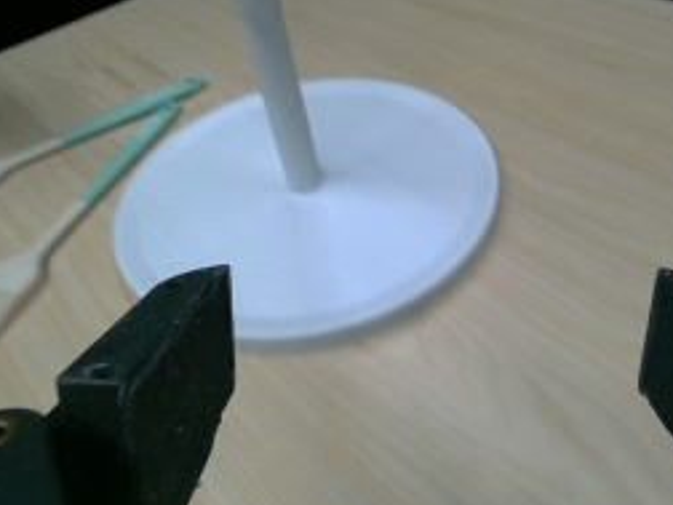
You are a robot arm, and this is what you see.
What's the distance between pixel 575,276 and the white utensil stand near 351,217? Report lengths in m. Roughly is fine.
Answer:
0.11 metres
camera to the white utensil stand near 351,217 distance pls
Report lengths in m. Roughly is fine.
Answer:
0.30 metres
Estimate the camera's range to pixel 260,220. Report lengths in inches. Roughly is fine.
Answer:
12 inches
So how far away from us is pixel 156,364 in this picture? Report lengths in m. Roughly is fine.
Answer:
0.07 metres
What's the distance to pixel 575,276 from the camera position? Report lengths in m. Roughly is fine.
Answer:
0.26 metres
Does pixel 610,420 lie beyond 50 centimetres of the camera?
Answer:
No
